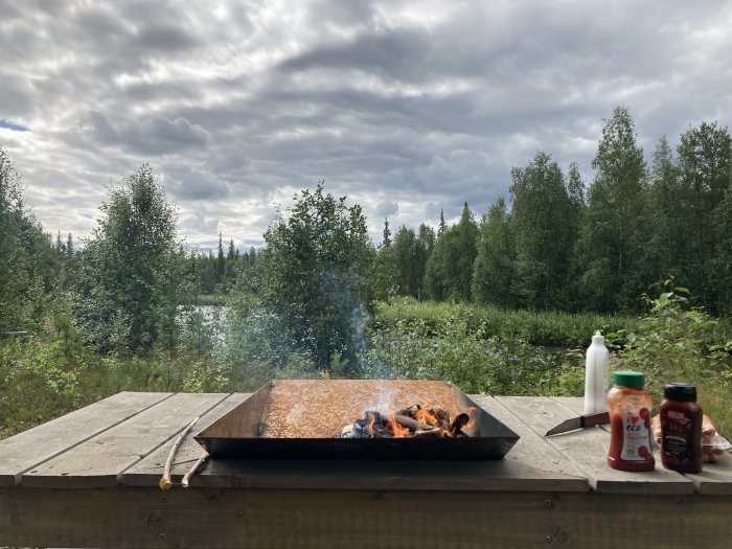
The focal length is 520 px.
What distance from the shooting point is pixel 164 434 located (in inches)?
75.3

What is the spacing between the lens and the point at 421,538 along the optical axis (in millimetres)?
1470

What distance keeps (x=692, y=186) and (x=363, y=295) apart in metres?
20.2

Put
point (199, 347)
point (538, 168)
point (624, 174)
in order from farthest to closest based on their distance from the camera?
point (538, 168), point (624, 174), point (199, 347)

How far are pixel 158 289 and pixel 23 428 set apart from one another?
2208 millimetres

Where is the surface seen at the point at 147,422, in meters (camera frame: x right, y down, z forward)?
(-0.87, 0.59, 2.08)

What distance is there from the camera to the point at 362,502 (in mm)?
1479

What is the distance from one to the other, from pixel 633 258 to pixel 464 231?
43.7ft

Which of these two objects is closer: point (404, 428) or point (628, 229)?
point (404, 428)

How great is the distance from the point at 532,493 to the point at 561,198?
82.7 ft

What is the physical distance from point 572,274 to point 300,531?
2483 cm

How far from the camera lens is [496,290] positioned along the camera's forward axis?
26672 mm

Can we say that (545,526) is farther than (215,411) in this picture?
No

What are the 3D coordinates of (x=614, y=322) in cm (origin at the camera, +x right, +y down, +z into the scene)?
(826, 160, 1738)

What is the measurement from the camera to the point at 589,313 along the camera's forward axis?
21.1 meters

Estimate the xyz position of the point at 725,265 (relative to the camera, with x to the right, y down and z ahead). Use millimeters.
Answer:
(12842, -336, 18688)

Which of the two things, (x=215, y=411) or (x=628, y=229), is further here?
(x=628, y=229)

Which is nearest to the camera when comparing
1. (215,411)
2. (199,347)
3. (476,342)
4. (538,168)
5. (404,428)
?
(404,428)

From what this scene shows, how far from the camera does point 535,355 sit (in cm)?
598

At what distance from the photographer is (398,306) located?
5.51m

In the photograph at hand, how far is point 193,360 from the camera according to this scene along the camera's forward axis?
6293mm

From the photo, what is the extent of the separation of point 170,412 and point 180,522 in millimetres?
840

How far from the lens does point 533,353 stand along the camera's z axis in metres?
6.02
